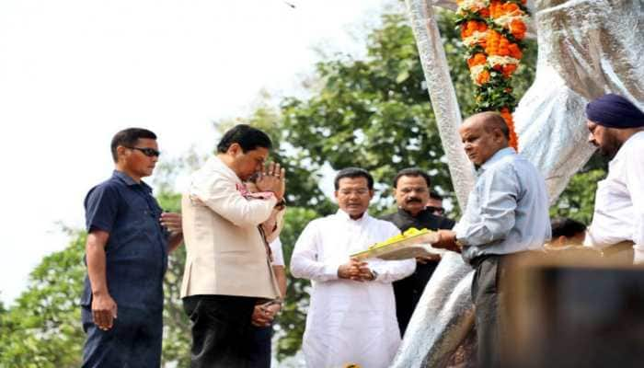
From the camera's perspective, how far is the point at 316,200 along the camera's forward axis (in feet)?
58.9

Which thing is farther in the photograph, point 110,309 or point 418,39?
point 418,39

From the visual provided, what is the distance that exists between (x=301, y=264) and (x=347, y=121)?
35.8ft

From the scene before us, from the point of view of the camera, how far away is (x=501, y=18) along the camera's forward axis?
6.49m

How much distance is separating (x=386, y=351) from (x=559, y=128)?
1684mm

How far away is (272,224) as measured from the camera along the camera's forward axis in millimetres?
5902

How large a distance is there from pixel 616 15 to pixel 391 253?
90.2 inches

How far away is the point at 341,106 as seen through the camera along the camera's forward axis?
1803 centimetres

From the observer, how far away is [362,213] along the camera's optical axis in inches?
272

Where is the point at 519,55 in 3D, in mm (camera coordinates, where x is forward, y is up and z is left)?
(6582, 752, -1156)

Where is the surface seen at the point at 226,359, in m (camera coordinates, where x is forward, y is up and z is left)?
(5.33, -0.83, 0.45)

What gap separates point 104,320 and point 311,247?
1.75 m

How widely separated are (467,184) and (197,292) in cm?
198

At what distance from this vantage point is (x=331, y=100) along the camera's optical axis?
712 inches

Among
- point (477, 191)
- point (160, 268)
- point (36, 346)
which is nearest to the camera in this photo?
point (477, 191)

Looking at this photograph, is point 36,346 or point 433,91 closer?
point 433,91

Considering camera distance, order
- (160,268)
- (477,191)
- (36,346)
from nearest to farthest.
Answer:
(477,191), (160,268), (36,346)

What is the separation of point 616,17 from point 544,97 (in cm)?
67

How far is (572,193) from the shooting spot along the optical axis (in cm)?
1634

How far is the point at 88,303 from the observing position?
553cm

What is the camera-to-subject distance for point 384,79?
708 inches

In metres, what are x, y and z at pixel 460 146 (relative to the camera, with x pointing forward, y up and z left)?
(6.58, 0.22, -0.81)
